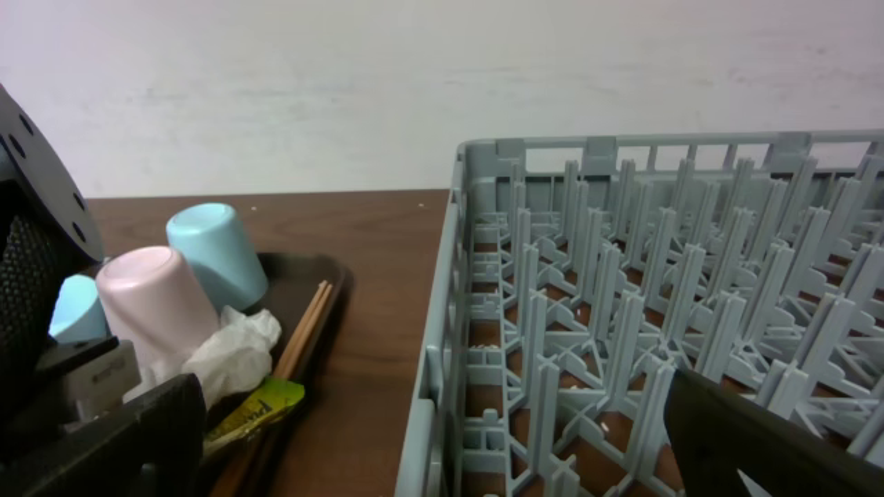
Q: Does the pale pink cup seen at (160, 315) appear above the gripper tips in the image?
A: yes
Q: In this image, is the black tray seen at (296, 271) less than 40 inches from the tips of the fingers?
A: yes
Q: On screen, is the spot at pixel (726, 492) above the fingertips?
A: no
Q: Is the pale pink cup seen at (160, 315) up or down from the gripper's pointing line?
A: down
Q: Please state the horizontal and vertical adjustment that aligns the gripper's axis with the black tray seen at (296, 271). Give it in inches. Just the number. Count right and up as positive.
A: [-5.7, -5.5]
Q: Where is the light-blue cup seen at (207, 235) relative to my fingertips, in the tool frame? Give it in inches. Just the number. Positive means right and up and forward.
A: [-7.5, -2.8, 10.4]
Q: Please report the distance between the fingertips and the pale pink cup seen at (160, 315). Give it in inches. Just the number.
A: 11.5
